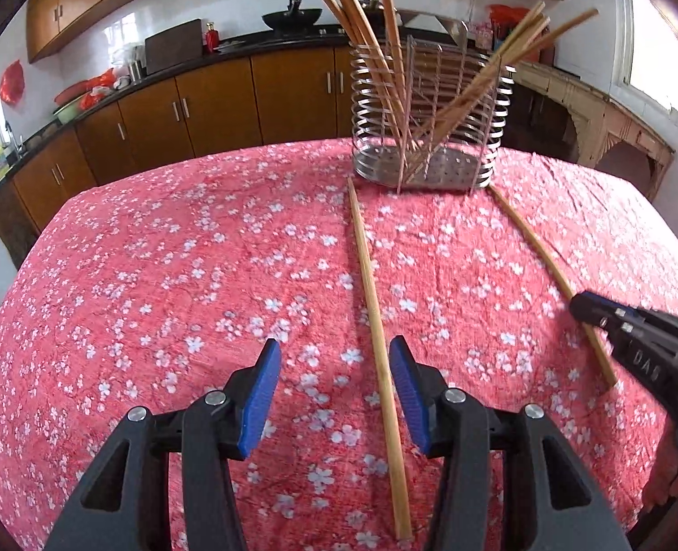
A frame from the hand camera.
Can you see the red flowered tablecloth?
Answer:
yep
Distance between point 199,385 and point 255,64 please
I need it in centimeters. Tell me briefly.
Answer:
Around 133.9 cm.
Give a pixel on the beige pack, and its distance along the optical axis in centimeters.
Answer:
I can't spot any beige pack.
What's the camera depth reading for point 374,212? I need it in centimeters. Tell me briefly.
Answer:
The depth is 22.1 cm.
